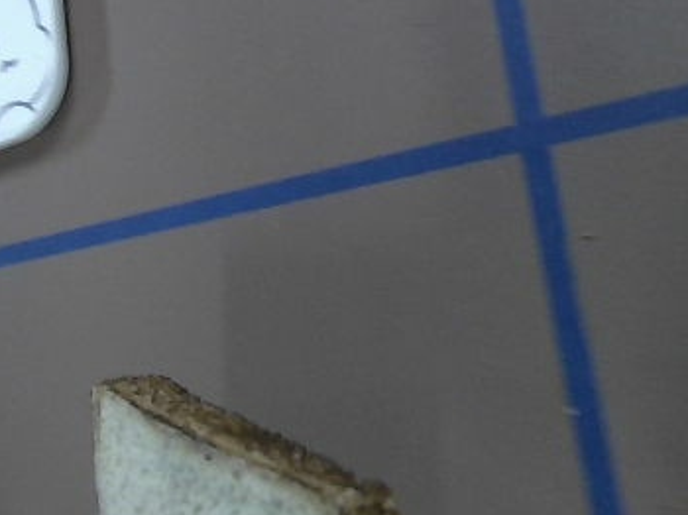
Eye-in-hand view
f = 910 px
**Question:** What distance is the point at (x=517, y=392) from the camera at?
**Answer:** 31.7 centimeters

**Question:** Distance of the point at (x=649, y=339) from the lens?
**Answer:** 30.3 centimeters

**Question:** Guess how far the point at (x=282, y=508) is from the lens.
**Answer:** 17.6 centimeters

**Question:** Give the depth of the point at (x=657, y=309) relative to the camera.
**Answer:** 30.3 centimeters

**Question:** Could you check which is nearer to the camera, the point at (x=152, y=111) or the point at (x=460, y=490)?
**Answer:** the point at (x=460, y=490)

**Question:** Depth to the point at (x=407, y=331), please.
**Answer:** 33.6 centimeters

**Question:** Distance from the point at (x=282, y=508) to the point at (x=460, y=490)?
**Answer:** 15.6 centimeters

